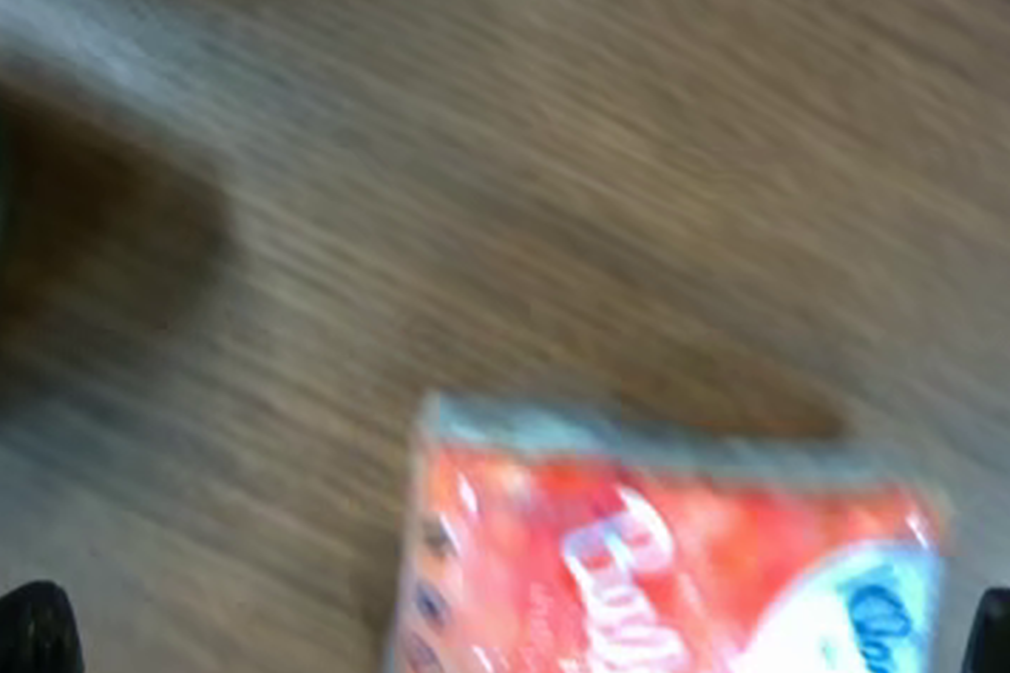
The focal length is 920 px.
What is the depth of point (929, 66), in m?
0.139
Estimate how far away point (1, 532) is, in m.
0.147
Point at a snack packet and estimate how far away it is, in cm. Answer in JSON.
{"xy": [665, 594], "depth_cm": 11.2}
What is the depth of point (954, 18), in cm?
13.8
